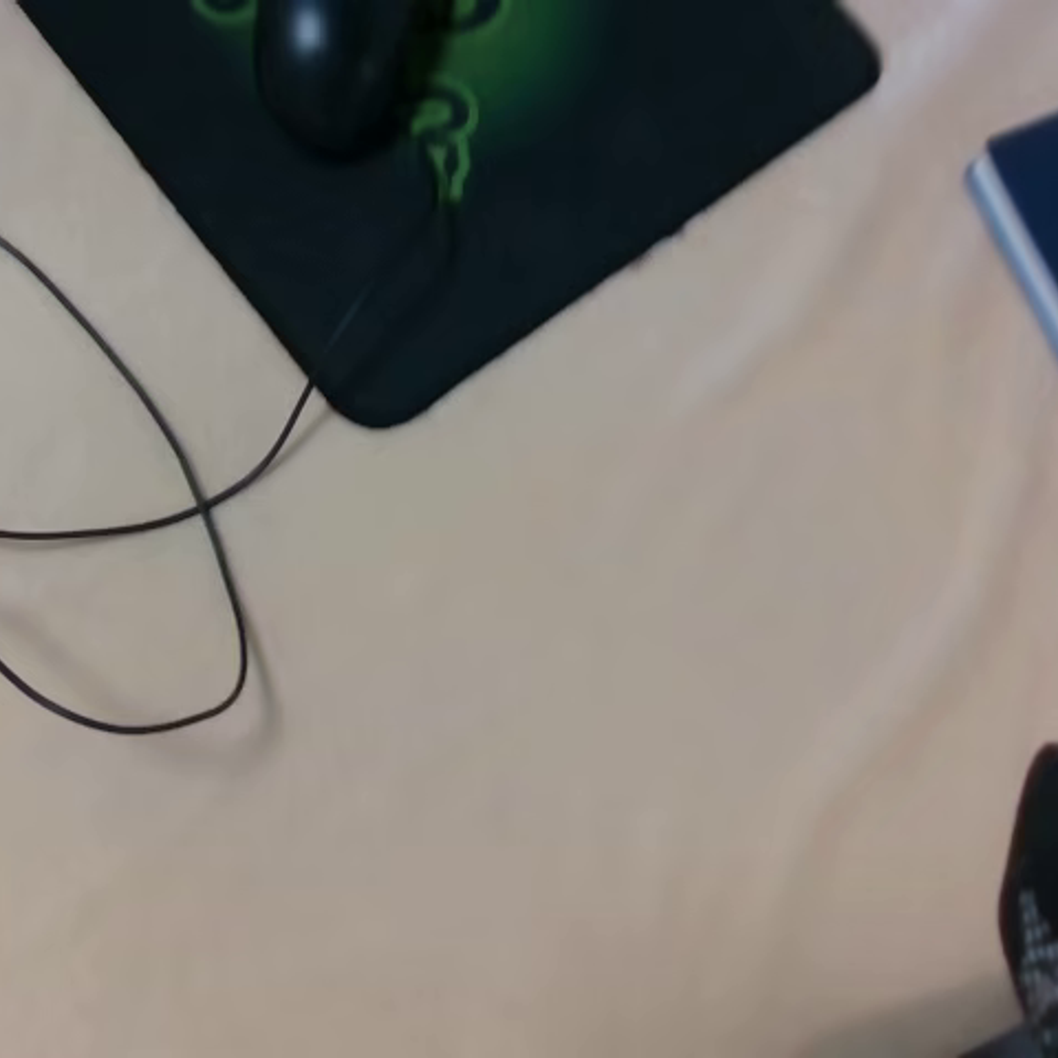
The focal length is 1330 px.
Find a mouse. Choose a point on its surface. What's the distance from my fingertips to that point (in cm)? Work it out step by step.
Where the fingertips would meet: pixel (438, 862), depth ≈ 12.4 cm
Mouse: pixel (329, 56), depth ≈ 44.8 cm
Ahead = object depth − fingertip depth = 44.8 − 12.4 = 32.4 cm
Right of the fingertips ≈ -2.7 cm
Down from the fingertips ≈ -19.0 cm
Straight-line distance = √(ahead² + right² + down²) = √(32.4² + (-2.7)² + (-19.0)²) = 37.7 cm
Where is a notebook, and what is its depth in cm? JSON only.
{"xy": [1034, 177], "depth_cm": 48.3}
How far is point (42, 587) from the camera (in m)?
0.438
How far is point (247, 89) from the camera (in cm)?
48.2
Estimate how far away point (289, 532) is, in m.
0.447
